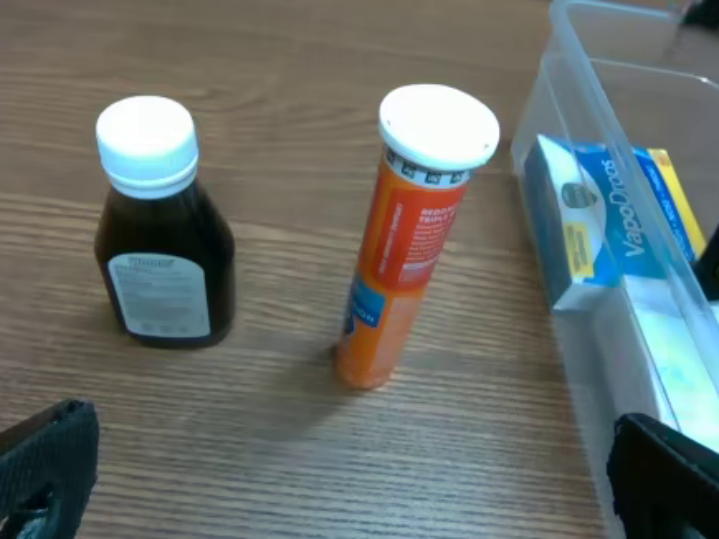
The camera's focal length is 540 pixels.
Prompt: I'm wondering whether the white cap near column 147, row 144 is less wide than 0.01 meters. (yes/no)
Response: no

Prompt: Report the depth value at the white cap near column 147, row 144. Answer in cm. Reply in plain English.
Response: The white cap near column 147, row 144 has a depth from the camera of 16.2 centimeters.

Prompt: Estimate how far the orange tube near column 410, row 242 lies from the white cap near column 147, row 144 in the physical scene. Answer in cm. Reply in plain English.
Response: The vector from the white cap near column 147, row 144 to the orange tube near column 410, row 242 has a length of 8.5 centimeters.

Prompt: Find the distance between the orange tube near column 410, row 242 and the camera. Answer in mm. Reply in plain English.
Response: The distance between the lens and the orange tube near column 410, row 242 is 166 millimeters.

